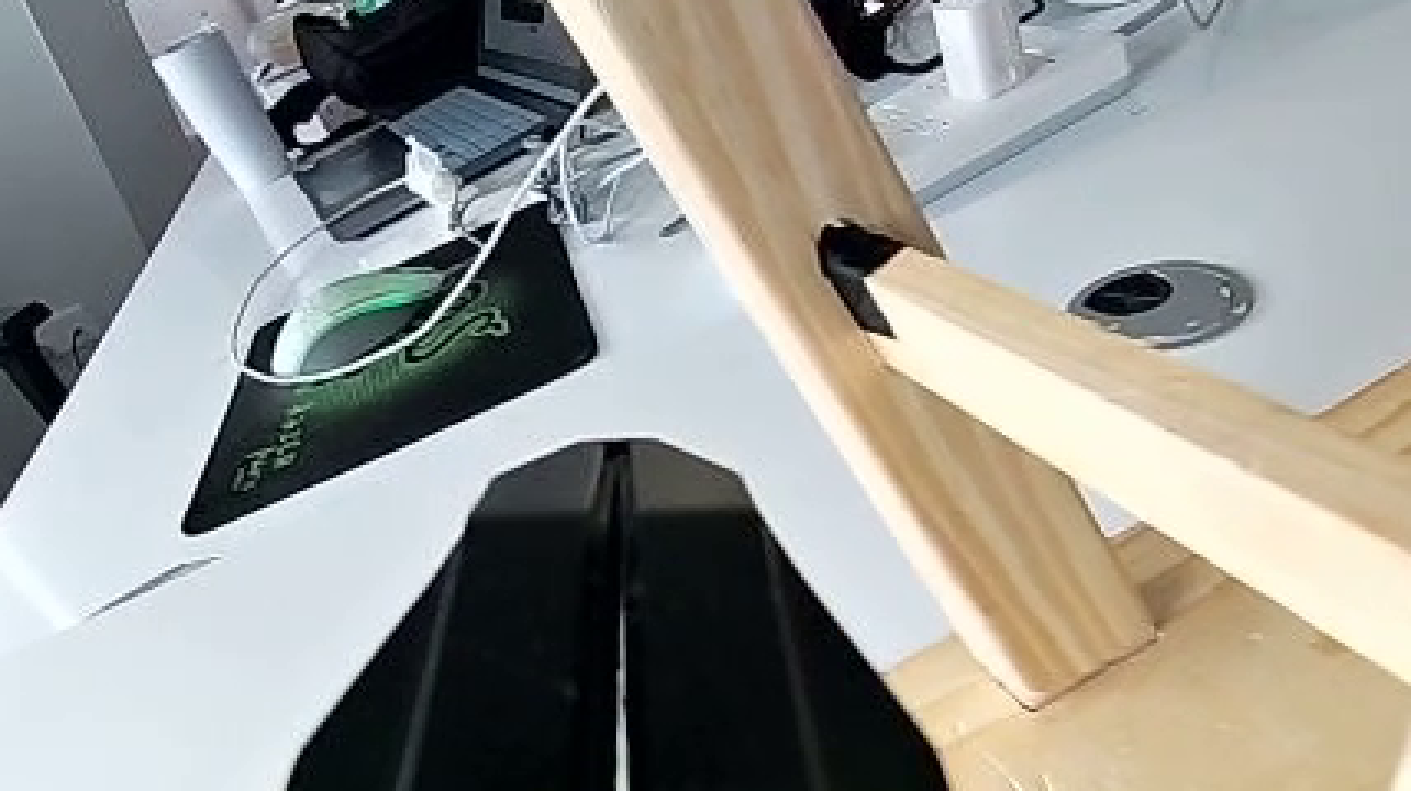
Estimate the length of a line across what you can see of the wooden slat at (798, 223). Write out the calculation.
True size ≈ 3.5 cm
Endpoints: (723, 267), (894, 169)
Apparent size = √((894 − 723)² + (267 − 169)²) = 197 px
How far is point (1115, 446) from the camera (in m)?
0.126
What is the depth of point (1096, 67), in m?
0.504
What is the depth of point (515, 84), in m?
1.023
